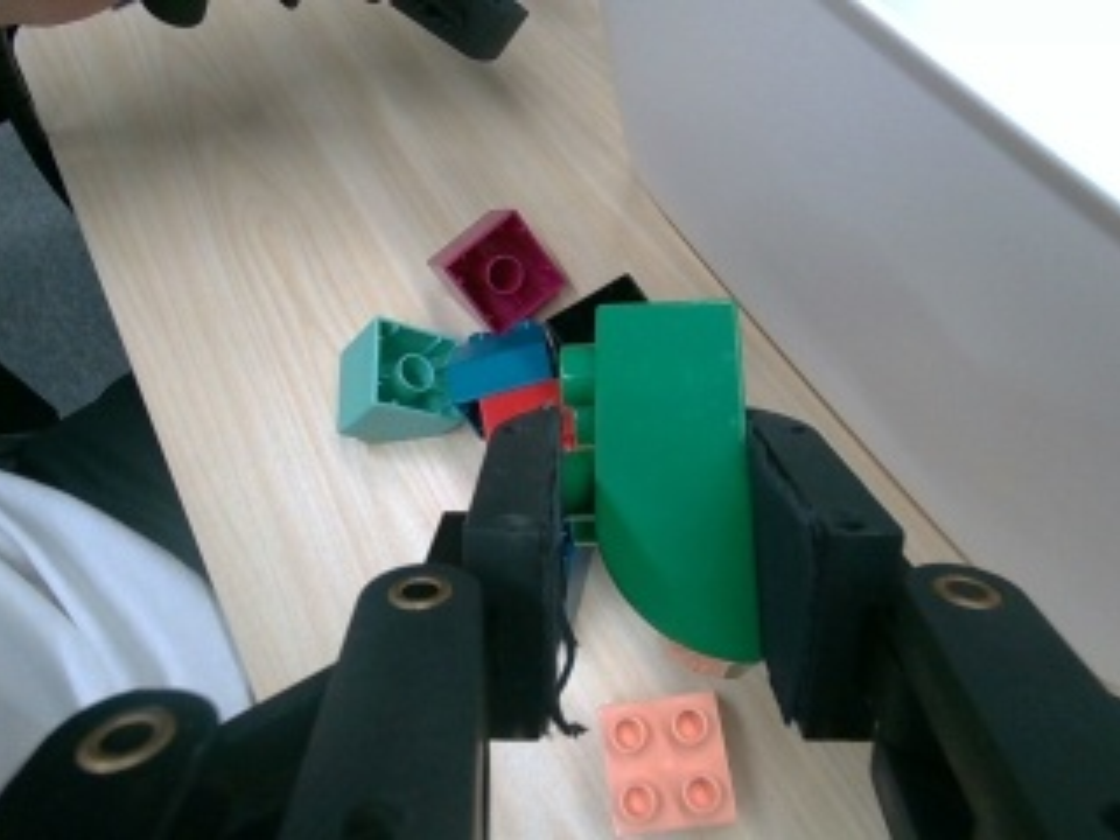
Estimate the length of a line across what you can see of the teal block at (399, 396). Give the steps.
Real size ≈ 3.8 cm
Opposite edges: (399, 323), (399, 439)
Apparent size = 439 - 323 = 116 px
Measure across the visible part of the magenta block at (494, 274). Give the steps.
Real size ≈ 3.3 cm
Opposite edges: (464, 299), (538, 240)
Apparent size = √((538 - 464)² + (299 - 240)²) = 95 px
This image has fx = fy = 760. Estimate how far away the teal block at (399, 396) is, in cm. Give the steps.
Depth = focal length × real size / apparent size = 760 × 3.8 / 116 = 24.9 cm
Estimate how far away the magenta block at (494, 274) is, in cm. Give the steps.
Depth = focal length × real size / apparent size = 760 × 3.3 / 95 = 26.4 cm
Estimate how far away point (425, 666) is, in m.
0.06
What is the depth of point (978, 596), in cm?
7.0
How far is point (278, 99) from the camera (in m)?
0.33
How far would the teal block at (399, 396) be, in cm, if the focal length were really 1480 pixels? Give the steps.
Depth = focal length × real size / apparent size = 1480 × 3.8 / 116 = 48.5 cm
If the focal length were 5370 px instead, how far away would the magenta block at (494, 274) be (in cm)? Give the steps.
Depth = focal length × real size / apparent size = 5370 × 3.3 / 95 = 186.5 cm
